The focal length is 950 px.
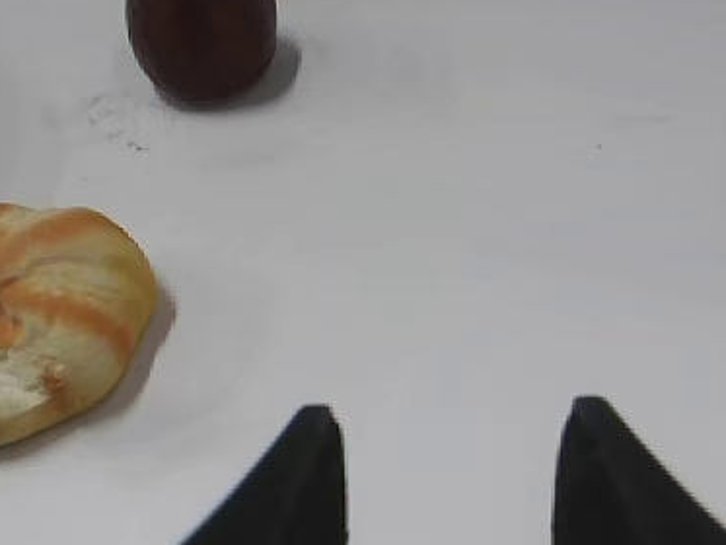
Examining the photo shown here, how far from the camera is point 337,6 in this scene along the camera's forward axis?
1.701ft

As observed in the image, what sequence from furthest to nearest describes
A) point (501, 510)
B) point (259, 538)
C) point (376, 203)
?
point (376, 203)
point (501, 510)
point (259, 538)

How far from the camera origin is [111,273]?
0.357 metres

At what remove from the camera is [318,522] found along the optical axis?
0.098 metres

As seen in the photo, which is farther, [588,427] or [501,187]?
[501,187]

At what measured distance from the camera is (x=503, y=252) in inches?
15.87

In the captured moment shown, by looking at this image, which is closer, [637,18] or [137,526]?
[137,526]

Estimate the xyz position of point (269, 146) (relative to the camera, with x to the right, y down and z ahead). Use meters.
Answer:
(-0.043, -0.058, 0.453)

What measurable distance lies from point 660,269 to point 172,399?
7.97 inches

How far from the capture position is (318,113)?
465 millimetres

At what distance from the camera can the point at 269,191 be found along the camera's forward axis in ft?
1.428

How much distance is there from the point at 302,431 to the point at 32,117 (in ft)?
1.313

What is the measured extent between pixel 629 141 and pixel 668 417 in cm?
14.9

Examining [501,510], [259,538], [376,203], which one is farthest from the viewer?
[376,203]

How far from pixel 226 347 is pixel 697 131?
9.40 inches

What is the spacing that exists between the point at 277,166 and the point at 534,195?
0.389 feet

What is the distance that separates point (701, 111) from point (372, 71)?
0.163 meters

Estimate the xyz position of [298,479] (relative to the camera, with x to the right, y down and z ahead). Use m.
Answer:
(-0.006, 0.021, 0.097)

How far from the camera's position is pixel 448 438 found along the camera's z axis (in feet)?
1.144

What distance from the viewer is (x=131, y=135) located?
462 mm

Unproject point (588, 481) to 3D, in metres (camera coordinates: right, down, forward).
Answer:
(0.023, 0.021, 0.096)

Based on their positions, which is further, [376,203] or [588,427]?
[376,203]

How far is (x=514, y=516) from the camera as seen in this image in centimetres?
32.9
